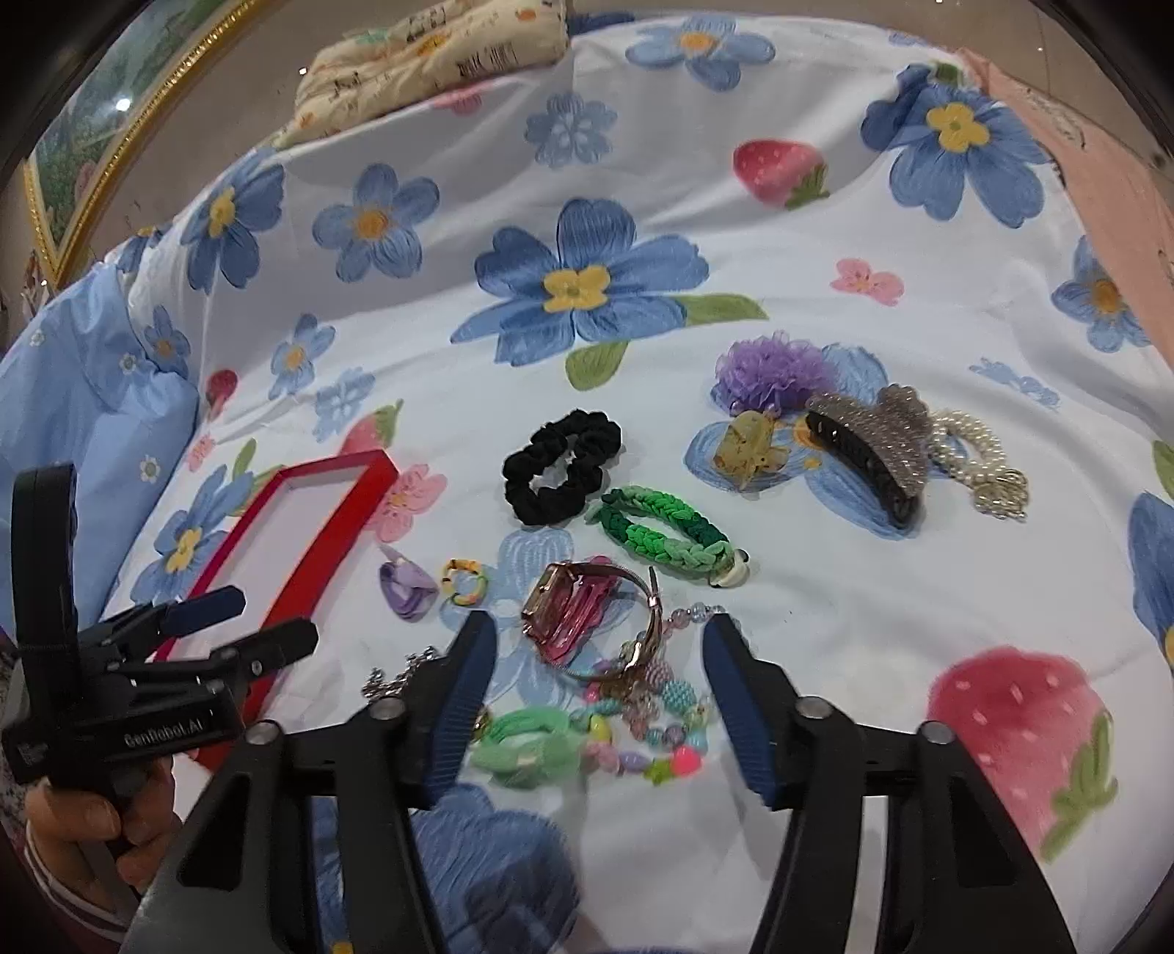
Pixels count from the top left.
Prompt: The watch near (547, 597): how wide?
Response: 0.067 meters

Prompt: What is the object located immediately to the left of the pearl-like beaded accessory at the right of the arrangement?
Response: It is a glittery claw-style hair clip.

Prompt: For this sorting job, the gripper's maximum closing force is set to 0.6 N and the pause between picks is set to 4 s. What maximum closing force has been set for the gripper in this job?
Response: The maximum closing force has been set to 0.6 N.

Prompt: If I'm looking through this camera, how far away is the watch near (547, 597)?
Response: 0.215 meters

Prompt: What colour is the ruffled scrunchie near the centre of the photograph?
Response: The ruffled scrunchie is black.

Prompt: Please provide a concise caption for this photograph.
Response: Gripper jaws are positioned over an assortment of hair accessories and jewellery laid out on a floral bedspread.

